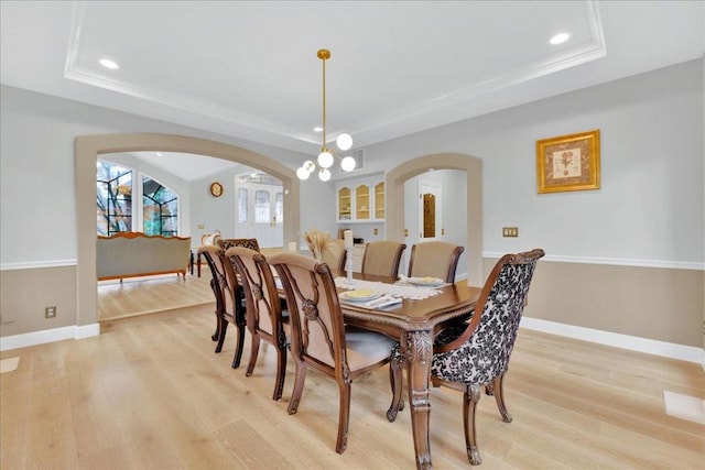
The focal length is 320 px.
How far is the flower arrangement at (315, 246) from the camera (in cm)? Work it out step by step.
Endpoints: (317, 230), (317, 260)
Actual size ~ 24.2 cm
Size in the image = 260 - 230 = 30 px
Distance from the camera = focal length * actual size / size in the image = 320 * 24.2 / 30 = 258.1 cm
